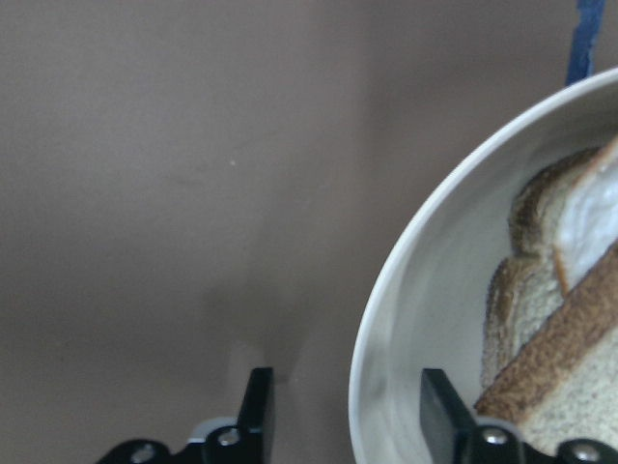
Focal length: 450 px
the point at [85, 365] range from camera (mm): 152
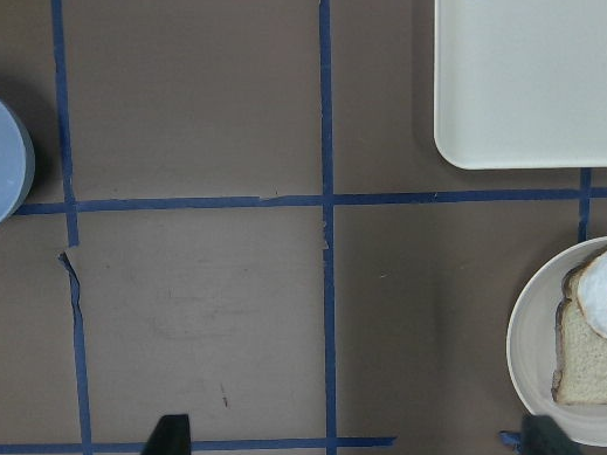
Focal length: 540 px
the point at [8, 226] range from camera (mm): 511
